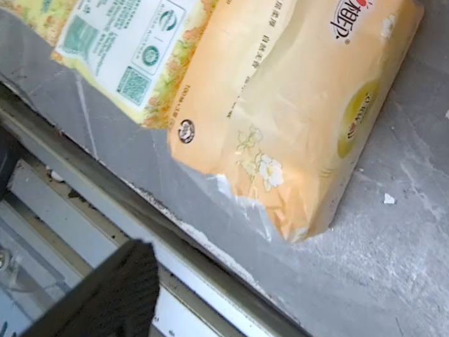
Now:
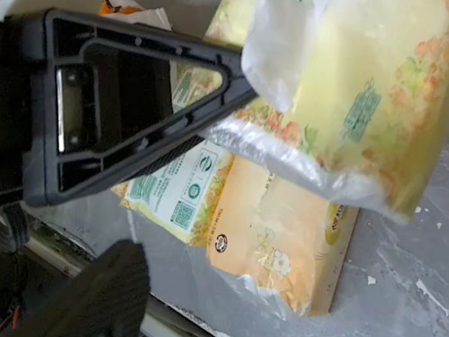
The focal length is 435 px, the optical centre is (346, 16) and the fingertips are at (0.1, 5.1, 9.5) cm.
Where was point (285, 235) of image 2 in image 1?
[278, 138]
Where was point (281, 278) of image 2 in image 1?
[268, 189]
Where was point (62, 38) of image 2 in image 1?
out of view
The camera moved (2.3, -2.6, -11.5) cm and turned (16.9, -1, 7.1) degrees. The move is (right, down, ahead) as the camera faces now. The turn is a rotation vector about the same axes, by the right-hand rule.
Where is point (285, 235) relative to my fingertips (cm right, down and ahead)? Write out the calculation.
Match in image 1: (278, 138)
Lens distortion: small, but non-square pixels can throw off triangulation
Estimated depth ~ 29.0 cm
Right of the camera ~ -4.1 cm
Down from the camera ~ 13.7 cm
From the fingertips = (right, down, depth) - fingertips = (-4.1, 13.7, 29.0) - (0.1, 5.1, 9.5) = (-4.2, 8.6, 19.5) cm
Is that point where the fingertips would close? no
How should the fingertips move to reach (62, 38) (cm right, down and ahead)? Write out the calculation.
Match in image 1: out of view, so can't triangulate
Estimated depth ~ 16.1 cm
Right of the camera = (x - centre x) * depth / focal length = (62 - 346) * 16.1 / 435 = -10.5 cm
Down from the camera = (y - centre y) * depth / focal length = (38 - 16) * 16.1 / 435 = 0.8 cm
From the fingertips = (right, down, depth) - fingertips = (-10.5, 0.8, 16.1) - (0.1, 5.1, 9.5) = (-10.6, -4.3, 6.6) cm
Is that point where the fingertips would close? no
